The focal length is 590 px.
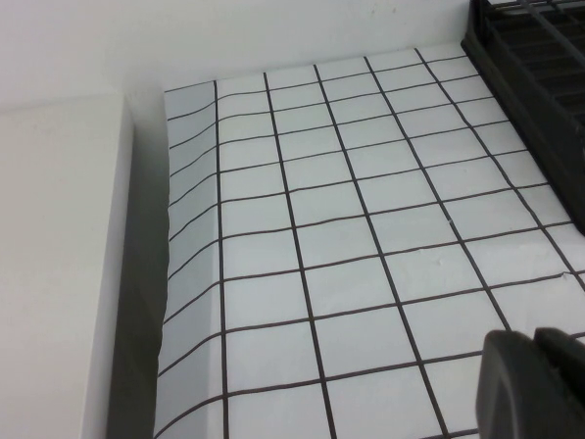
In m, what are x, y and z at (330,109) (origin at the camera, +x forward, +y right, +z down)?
(0.550, 0.035, -0.102)

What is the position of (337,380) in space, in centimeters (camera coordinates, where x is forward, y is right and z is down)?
(33.6, 2.5, 9.1)

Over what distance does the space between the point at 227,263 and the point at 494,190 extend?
0.20 m

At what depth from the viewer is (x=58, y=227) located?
462mm

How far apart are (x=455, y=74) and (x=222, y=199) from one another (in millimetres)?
265

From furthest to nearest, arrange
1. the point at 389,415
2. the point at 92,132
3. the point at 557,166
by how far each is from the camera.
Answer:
the point at 92,132 > the point at 557,166 > the point at 389,415

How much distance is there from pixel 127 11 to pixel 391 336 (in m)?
0.39

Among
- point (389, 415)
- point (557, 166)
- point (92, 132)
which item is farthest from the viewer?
point (92, 132)

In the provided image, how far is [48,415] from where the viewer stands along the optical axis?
0.34 m

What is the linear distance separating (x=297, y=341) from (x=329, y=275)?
0.182ft

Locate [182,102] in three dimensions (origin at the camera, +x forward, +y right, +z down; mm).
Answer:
(594, -109, -116)

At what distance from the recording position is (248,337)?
36.5 centimetres

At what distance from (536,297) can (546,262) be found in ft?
0.10

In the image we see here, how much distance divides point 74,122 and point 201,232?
0.732 ft

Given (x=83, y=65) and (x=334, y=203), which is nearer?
(x=334, y=203)

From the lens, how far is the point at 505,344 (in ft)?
0.34

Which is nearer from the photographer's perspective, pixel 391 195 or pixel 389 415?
pixel 389 415

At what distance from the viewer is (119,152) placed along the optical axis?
21.21 inches

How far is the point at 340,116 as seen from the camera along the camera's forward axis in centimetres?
54.0

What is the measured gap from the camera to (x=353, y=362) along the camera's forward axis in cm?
34.3

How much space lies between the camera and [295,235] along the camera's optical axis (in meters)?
0.43

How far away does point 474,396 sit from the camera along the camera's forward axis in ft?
1.04

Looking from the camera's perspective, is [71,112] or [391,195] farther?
[71,112]
